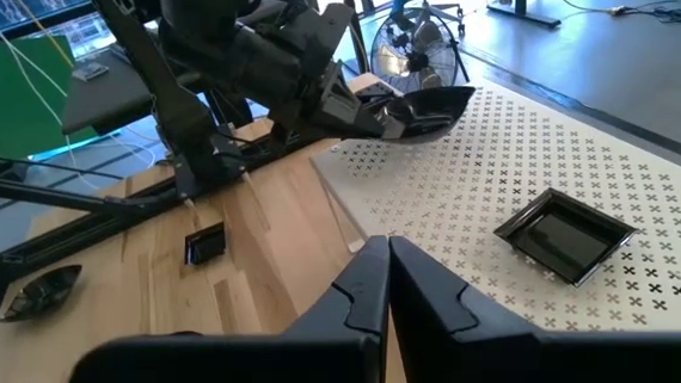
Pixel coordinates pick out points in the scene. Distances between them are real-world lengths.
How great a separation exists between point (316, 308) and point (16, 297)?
705mm

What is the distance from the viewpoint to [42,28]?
283.3cm

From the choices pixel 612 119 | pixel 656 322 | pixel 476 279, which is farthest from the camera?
pixel 612 119

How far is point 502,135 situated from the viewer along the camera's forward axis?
1.195 ft

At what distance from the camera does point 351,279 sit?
0.251 ft

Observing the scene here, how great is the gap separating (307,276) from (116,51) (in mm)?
1258

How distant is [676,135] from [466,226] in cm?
197.2

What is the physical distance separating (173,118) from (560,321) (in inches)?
22.27

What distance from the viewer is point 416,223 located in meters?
0.309

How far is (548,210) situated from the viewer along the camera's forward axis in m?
0.275

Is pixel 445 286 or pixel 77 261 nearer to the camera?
pixel 445 286

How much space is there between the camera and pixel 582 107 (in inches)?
77.41

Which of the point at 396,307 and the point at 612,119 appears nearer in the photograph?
the point at 396,307

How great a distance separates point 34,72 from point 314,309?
3.667m

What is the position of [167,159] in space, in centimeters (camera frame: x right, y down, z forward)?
(-35.9, -6.7, 81.4)

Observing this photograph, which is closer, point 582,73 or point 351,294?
point 351,294

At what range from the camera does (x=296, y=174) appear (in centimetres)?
67.3

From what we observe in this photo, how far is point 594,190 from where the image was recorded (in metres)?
0.286

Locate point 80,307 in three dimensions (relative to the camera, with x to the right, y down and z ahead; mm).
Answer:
(-368, 164, 560)

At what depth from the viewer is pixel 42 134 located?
3.036 metres

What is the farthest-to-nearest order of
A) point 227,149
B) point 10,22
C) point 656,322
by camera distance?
point 10,22 → point 227,149 → point 656,322

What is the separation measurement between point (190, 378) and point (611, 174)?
0.345 metres

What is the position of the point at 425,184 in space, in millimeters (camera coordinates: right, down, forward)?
(76, -6, 342)
